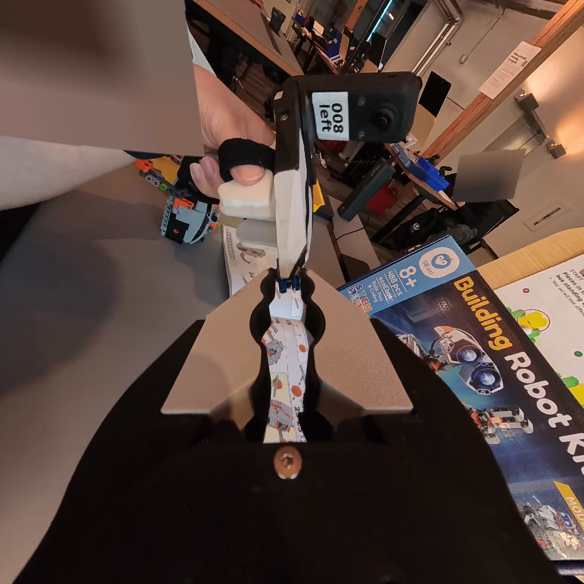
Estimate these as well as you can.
So which is further, pixel 271,230 or pixel 409,298? pixel 409,298
Between pixel 488,487 and pixel 290,389, what's the distance? approx. 0.295 m
From the camera, how far is pixel 488,487? approx. 0.050 m
Say how far pixel 220,361 is from pixel 271,230. approx. 0.131 m
Camera-wise, pixel 290,389 or pixel 220,361, which is closer? pixel 220,361
Tell me the distance from the viewpoint to pixel 539,18. approx. 4.113 m
